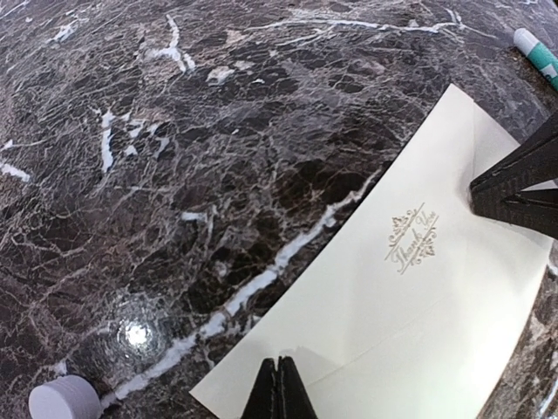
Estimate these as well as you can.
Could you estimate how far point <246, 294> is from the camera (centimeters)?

around 11.4cm

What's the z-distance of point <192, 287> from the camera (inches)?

around 4.5in

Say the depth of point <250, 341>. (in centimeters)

around 10.6cm

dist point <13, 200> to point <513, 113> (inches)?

around 12.7in

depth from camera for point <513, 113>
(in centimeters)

around 15.6cm

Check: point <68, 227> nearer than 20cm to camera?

yes

